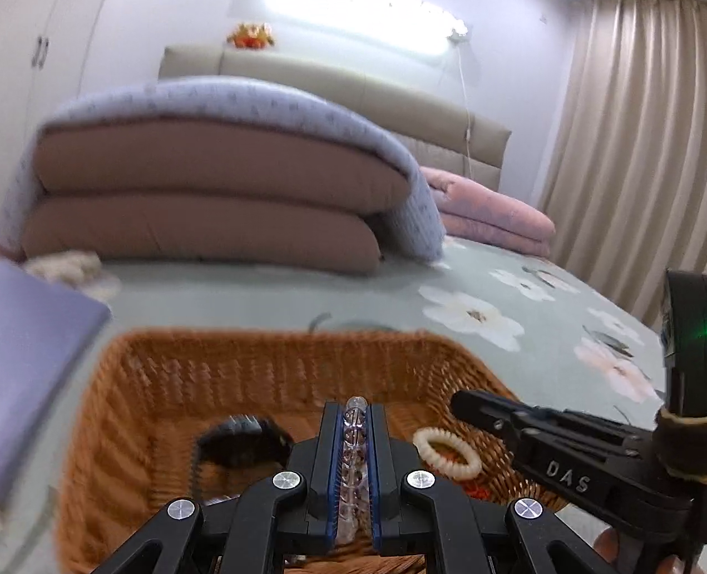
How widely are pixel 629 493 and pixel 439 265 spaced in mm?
736

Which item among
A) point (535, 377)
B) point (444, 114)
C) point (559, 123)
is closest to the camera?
point (535, 377)

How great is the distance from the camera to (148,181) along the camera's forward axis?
16.23 inches

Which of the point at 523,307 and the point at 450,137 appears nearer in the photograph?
the point at 523,307

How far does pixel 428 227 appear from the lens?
0.664 m

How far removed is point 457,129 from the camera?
5.466 feet

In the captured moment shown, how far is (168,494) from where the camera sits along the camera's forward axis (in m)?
0.154

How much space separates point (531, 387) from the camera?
373 mm

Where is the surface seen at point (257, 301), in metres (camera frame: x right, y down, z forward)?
(-0.120, 0.017, 0.422)

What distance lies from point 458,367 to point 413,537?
23.6cm

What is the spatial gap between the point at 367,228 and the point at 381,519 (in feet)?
1.825

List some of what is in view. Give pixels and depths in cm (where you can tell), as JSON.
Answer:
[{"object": "clear bead bracelet", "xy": [354, 455]}, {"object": "brown wicker basket", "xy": [275, 366], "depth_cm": 24.2}, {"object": "pink blanket", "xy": [498, 210], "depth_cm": 123.0}, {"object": "black band", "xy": [242, 438]}, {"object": "white bead bracelet", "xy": [448, 452]}]

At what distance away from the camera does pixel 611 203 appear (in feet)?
4.988

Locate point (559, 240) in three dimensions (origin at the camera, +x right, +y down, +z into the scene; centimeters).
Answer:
(130.0, -33.0, 189.6)

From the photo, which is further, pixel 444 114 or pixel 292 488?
pixel 444 114

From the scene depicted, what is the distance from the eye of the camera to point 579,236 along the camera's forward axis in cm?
171.9

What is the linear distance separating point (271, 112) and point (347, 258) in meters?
0.264

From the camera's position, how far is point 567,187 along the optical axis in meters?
1.845
